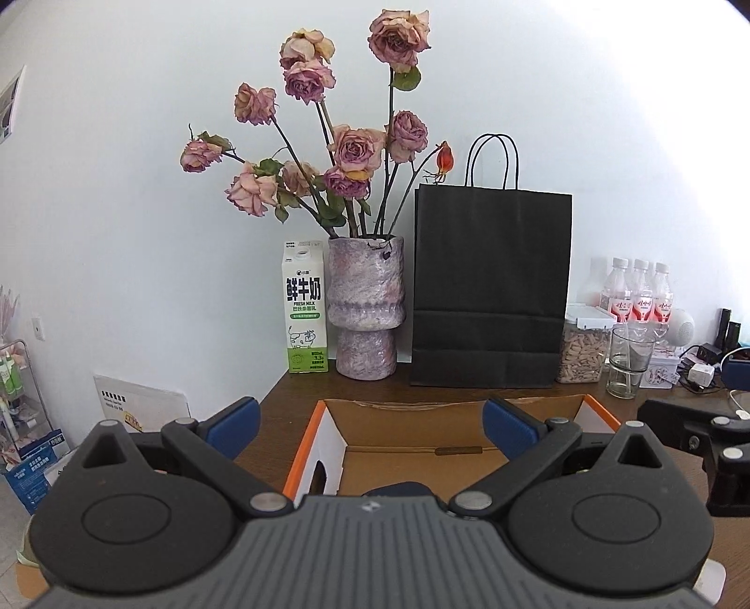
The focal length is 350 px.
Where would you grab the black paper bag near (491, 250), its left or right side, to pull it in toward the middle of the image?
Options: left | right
left
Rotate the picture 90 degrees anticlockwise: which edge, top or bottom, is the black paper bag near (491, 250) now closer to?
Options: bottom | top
top
